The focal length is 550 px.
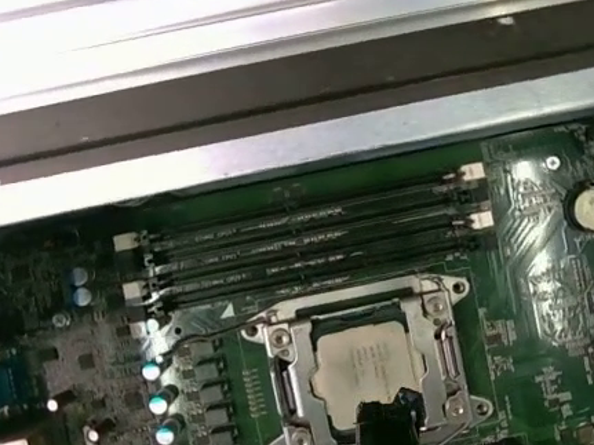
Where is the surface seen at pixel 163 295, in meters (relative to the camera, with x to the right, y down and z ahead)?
(-0.058, 0.032, 0.247)

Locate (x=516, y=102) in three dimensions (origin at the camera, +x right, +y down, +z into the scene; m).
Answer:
(0.038, -0.021, 0.090)

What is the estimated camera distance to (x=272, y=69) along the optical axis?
9.3 cm

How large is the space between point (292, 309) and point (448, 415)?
0.274ft

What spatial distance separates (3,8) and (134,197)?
22.5 cm

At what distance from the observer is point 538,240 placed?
0.238 meters

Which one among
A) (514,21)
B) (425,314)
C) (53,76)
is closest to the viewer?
(514,21)

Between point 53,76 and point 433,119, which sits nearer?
point 433,119

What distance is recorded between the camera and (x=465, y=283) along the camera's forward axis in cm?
24.0

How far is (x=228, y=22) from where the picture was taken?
0.264 meters

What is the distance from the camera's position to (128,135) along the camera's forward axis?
0.096m

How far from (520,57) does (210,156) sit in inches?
2.19

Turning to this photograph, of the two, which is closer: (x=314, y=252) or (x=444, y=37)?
(x=444, y=37)

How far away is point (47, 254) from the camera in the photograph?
255 millimetres

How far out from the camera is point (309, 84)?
93mm

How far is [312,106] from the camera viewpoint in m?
0.094

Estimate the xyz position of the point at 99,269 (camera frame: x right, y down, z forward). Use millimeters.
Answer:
(-87, 21, 253)

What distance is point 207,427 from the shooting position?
9.87 inches

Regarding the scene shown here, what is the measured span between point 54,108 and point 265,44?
183 millimetres

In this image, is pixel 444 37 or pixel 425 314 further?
pixel 425 314

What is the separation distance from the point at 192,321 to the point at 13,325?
0.076 metres

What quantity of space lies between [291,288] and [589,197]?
0.139m

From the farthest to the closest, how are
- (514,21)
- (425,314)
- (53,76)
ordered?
(53,76), (425,314), (514,21)
